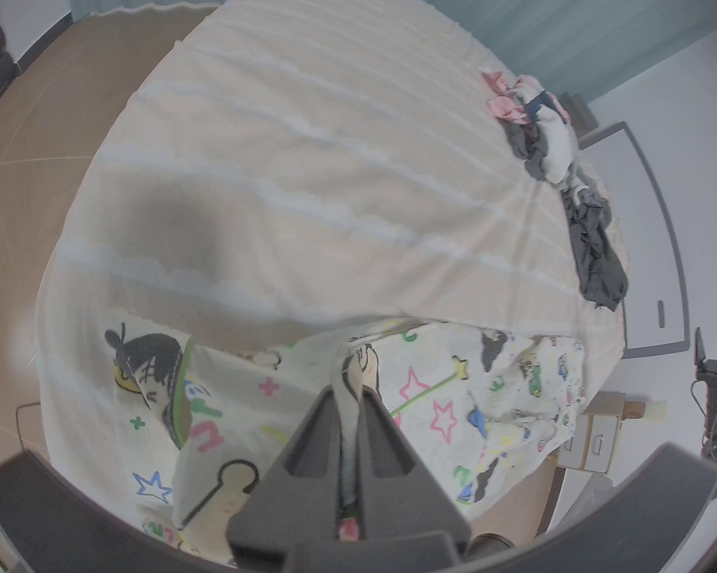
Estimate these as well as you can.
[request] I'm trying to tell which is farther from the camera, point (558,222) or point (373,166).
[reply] point (558,222)
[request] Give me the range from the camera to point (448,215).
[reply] 0.226 m
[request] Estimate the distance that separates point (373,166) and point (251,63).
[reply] 0.168 m
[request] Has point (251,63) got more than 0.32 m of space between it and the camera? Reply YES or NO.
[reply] NO
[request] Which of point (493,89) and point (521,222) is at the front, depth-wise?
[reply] point (521,222)
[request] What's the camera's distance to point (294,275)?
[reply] 0.145 m
